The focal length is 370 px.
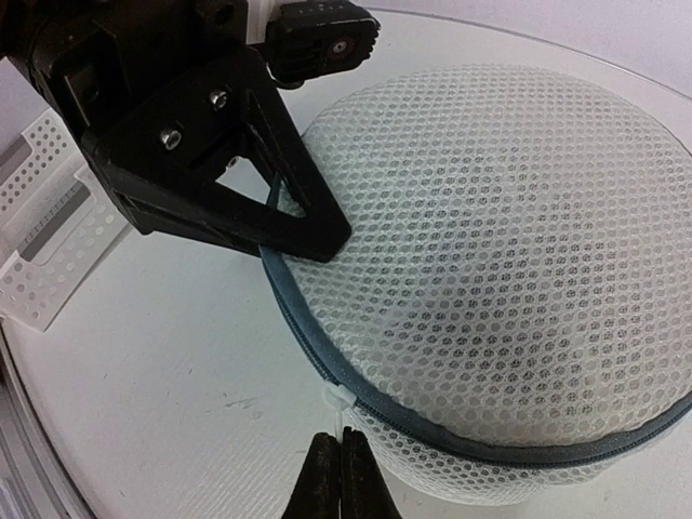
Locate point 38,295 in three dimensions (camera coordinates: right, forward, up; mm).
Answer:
(-268, 256, -31)

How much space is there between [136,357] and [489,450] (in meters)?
0.254

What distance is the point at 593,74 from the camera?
0.349 meters

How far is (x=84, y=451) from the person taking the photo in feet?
0.684

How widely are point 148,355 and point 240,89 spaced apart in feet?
0.700

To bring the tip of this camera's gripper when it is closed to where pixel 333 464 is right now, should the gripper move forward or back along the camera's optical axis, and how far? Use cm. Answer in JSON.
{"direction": "back", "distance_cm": 1.7}

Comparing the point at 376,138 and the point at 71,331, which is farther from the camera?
the point at 71,331

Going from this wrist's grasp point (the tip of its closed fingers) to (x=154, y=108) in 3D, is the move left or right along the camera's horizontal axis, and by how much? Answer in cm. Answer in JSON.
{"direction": "left", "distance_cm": 5.8}

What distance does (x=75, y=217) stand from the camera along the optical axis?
256mm

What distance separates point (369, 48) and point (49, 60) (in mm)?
146

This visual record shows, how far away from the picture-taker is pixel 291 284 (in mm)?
111

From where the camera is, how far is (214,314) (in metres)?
0.256

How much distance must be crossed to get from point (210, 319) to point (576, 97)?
26.0 centimetres

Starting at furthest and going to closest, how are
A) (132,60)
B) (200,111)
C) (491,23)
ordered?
(491,23) > (200,111) > (132,60)

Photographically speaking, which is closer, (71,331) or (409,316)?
(409,316)

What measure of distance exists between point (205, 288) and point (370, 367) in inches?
7.98

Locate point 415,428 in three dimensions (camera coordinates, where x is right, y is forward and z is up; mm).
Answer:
(20, 87, -43)

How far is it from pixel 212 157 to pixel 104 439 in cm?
22.7

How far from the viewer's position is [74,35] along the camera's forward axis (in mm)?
74

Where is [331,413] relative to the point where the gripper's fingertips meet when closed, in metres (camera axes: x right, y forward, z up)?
(-0.005, 0.111, -0.038)

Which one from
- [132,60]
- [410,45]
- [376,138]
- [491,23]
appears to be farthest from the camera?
[491,23]

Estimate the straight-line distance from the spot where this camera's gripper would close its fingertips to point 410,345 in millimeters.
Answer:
35

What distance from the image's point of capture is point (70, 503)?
0.178 metres

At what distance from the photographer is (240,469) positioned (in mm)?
193

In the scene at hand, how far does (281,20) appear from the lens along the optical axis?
0.134 meters

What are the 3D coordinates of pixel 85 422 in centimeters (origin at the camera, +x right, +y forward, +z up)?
(-19.4, 22.1, -12.4)

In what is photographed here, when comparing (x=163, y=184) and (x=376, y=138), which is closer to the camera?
(x=163, y=184)
